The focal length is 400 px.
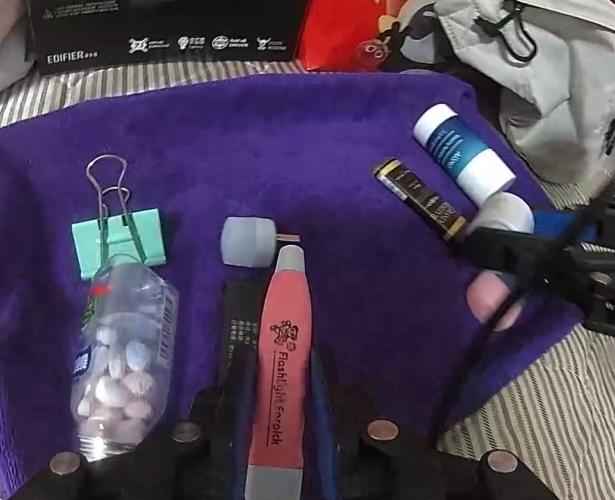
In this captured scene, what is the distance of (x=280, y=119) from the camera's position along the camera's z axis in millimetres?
237

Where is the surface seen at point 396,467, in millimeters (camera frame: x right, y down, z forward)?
(18, 42, 67)

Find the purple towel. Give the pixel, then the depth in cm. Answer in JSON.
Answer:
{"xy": [339, 144], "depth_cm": 25.4}

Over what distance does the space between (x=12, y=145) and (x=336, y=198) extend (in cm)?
18.3

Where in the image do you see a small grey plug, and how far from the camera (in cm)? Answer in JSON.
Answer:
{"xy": [247, 241], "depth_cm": 17.1}

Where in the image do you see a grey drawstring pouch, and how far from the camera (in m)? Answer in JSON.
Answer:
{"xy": [557, 67], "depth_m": 0.242}

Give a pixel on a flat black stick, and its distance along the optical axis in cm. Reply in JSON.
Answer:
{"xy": [239, 317], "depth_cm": 16.1}

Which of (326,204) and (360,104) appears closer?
(326,204)

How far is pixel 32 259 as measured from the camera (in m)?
0.145

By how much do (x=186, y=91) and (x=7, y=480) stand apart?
0.204m

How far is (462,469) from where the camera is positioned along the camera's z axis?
0.230 ft

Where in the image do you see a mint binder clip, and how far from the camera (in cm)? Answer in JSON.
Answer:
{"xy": [118, 240], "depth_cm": 16.0}

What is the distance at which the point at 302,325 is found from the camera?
122 mm

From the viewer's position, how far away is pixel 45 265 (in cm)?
15.2

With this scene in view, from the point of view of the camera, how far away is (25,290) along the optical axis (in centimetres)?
13.1

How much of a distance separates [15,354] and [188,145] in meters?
0.146

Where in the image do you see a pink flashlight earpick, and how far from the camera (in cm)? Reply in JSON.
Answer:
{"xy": [281, 375], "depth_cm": 11.3}

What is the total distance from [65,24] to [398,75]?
24.5 centimetres

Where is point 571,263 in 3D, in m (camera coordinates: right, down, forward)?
(0.097, 0.005, 0.121)

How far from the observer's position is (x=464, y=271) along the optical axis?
224mm

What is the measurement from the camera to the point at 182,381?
0.150 metres

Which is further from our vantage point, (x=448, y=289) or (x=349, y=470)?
(x=448, y=289)

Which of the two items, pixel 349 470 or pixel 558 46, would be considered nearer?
pixel 349 470
